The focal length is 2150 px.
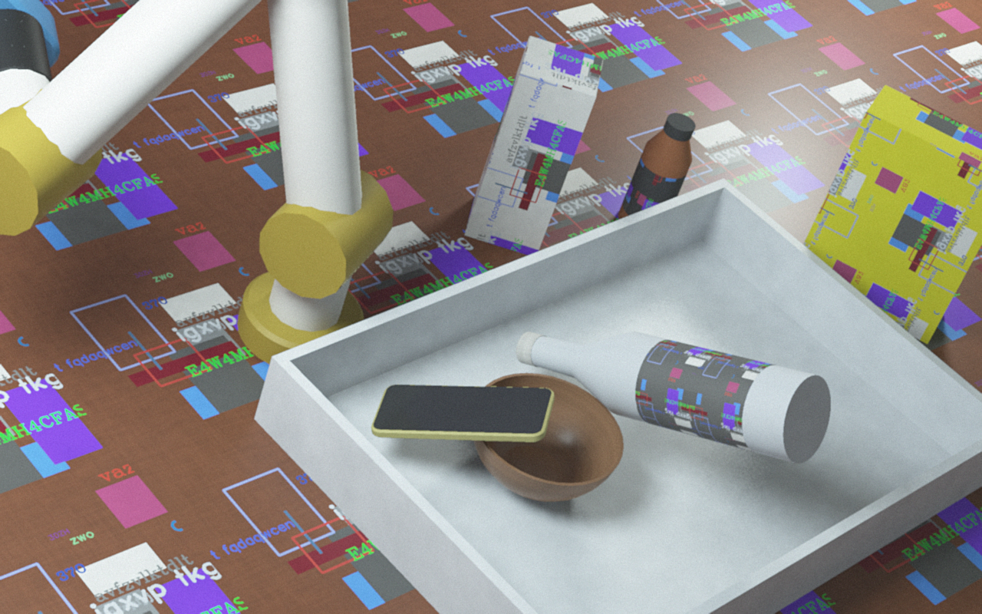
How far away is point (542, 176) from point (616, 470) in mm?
316

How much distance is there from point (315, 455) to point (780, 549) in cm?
42.9

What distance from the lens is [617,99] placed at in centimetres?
240.4

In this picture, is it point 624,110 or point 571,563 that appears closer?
point 571,563

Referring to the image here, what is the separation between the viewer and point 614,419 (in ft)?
6.259

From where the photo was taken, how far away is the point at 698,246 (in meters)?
2.232

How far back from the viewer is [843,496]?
199.8 centimetres

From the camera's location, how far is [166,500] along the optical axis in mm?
1769

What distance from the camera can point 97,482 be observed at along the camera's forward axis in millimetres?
1762

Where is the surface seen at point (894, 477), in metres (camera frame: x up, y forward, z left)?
(-0.162, 2.039, -0.382)

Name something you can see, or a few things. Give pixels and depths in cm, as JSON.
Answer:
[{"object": "phone", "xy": [463, 413], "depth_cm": 184.6}]

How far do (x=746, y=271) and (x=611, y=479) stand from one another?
0.372m

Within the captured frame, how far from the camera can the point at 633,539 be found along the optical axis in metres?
1.880

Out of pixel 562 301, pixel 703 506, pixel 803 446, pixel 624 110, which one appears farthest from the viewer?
pixel 624 110

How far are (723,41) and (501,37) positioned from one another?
0.967 ft

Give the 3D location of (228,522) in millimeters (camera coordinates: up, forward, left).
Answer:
(-177, 1769, 216)

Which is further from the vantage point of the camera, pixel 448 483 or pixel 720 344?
pixel 720 344

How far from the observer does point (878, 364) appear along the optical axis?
6.956 ft
